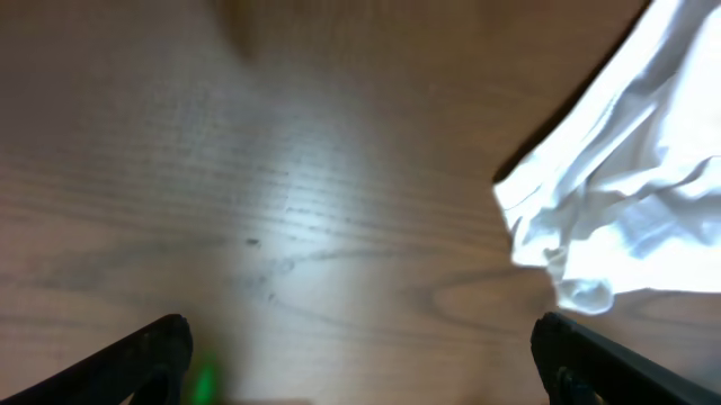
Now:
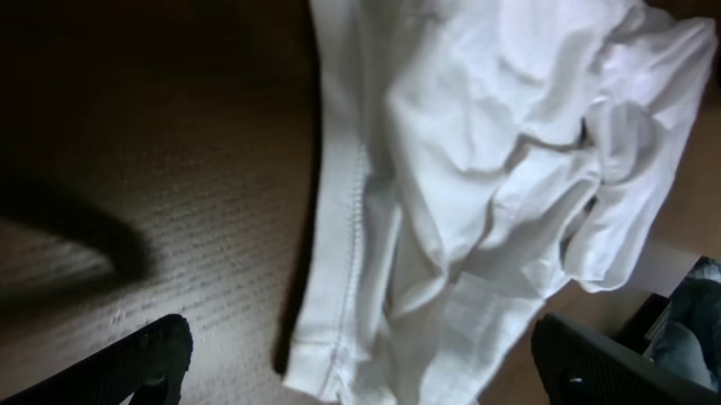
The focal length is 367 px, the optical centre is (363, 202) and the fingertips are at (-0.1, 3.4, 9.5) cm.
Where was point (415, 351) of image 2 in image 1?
[593, 217]
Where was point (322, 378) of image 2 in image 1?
[518, 200]
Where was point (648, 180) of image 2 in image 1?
out of view
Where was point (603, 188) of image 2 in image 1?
out of view
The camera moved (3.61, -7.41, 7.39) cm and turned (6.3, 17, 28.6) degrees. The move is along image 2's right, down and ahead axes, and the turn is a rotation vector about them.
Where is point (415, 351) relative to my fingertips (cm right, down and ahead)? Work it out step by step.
Match in image 1: (593, 217)
Lens distortion: small
With the camera's turn undone = (593, 217) rotated by (-6.3, -17, -28.6) degrees = (456, 178)
Disparity in y = 178 - 351 = -173 px
Pixels from centre = 178 - 202 = -24 px
Depth = (focal length × move down - pixels from centre × move ahead) / disparity = (367 × (-7.41) - (-24) × 7.39) / (-173) = (-2719.47 - (-177.36)) / (-173) = -2542.11 / (-173) = 14.7 cm
Right of the camera = (x - centre x) × depth / focal length = (415 - 363) × 14.7 / 367 = 2.1 cm
Down from the camera = (y - centre y) × depth / focal length = (351 - 202) × 14.7 / 367 = 6.0 cm
From the fingertips = (right, down, depth) - fingertips = (2.1, 6.0, 14.7) - (-0.1, 3.4, 9.5) = (2.2, 2.6, 5.2) cm
Between the fingers? no
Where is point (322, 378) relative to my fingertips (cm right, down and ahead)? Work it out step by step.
Match in image 1: (518, 200)
Lens distortion: small
With the camera's turn undone = (518, 200) rotated by (-6.3, -17, -28.6) degrees = (396, 195)
Disparity in y = 195 - 378 = -183 px
Pixels from centre = 195 - 202 = -7 px
Depth = (focal length × move down - pixels from centre × move ahead) / disparity = (367 × (-7.41) - (-7) × 7.39) / (-183) = (-2719.47 - (-51.73)) / (-183) = -2667.74 / (-183) = 14.6 cm
Right of the camera = (x - centre x) × depth / focal length = (322 - 363) × 14.6 / 367 = -1.6 cm
Down from the camera = (y - centre y) × depth / focal length = (378 - 202) × 14.6 / 367 = 7.0 cm
From the fingertips = (right, down, depth) - fingertips = (-1.6, 7.0, 14.6) - (-0.1, 3.4, 9.5) = (-1.5, 3.6, 5.1) cm
Between the fingers? no
